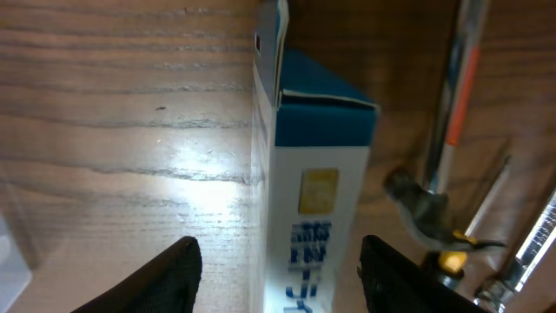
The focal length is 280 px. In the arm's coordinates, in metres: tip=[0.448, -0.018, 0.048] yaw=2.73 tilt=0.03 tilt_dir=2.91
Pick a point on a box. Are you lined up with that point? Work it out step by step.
Box: at (317, 191)
Going straight down, the gripper lands at: (274, 258)
Error right in the image ≈ 0.008 m
Error up in the image ≈ 0.039 m
Image right, in the arm's axes = (cos(yaw), sin(yaw)) = (cos(2.73), sin(2.73)) = (-0.916, 0.400)
Image up, in the arm's axes = (-sin(yaw), cos(yaw)) = (-0.400, -0.916)
Move = error right · image right + error up · image up = 0.008 · (-0.916, 0.400) + 0.039 · (-0.400, -0.916) = (-0.023, -0.033) m
Target = tip + move = (0.448, -0.018) + (-0.023, -0.033) = (0.425, -0.051) m
Distance to move = √((-0.023)² + (-0.033)²) = 0.040 m
Lined up (within 0.02 m)? 0.040 ≥ 0.02, so no
